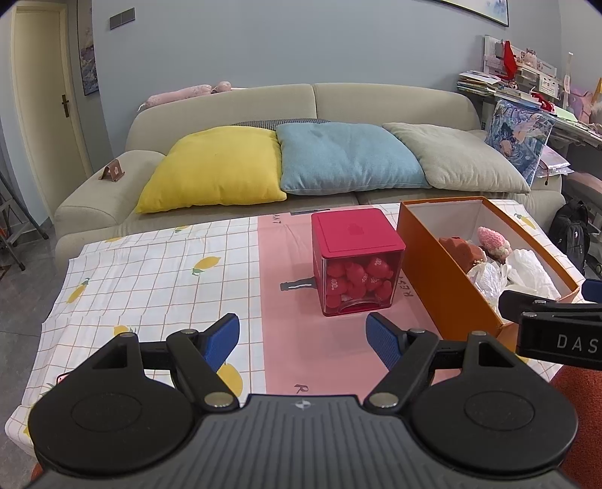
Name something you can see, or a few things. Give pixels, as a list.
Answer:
- sofa (301, 113)

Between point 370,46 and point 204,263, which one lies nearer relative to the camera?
point 204,263

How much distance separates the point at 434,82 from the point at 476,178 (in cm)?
108.1

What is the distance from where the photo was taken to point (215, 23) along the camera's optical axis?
1066mm

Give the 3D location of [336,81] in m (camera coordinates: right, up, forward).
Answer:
(0.186, 0.943, 1.343)

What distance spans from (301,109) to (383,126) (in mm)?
439

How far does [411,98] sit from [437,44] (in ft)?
1.645

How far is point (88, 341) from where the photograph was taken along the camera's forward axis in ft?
1.258

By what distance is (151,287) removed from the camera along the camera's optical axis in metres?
0.501

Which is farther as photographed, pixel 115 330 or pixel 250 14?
pixel 250 14

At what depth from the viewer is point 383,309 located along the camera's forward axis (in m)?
0.439

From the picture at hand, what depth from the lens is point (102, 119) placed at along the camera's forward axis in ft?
6.679

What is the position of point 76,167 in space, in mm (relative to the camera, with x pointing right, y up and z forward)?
(-2367, 885, 2124)

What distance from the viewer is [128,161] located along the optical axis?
1.014 meters

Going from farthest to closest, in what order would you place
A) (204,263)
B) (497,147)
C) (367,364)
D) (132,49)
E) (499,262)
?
(132,49) → (497,147) → (204,263) → (499,262) → (367,364)

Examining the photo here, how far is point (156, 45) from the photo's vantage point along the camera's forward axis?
42.30 inches

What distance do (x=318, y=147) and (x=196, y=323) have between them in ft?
1.928

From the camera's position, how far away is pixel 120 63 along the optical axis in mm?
1080
